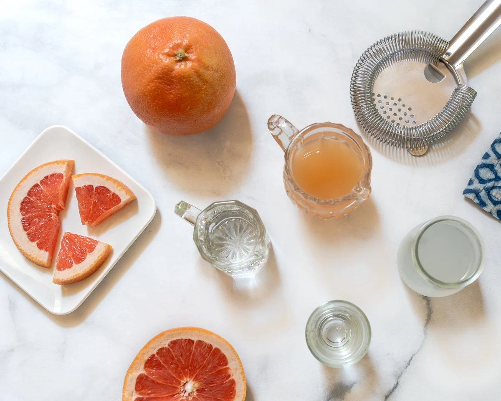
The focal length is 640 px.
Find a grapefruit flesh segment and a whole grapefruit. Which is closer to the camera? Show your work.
Grapefruit flesh segment: at (39, 210), depth ~ 52.1 cm
Whole grapefruit: at (178, 75), depth ~ 45.3 cm
Depths: 45.3 < 52.1
Closer to the camera: whole grapefruit
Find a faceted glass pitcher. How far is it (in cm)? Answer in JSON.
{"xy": [309, 135], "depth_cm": 48.1}
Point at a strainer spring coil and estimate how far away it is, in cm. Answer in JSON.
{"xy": [396, 54], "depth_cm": 51.4}
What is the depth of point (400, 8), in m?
0.525
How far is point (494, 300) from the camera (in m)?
0.499
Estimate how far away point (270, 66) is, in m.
0.528
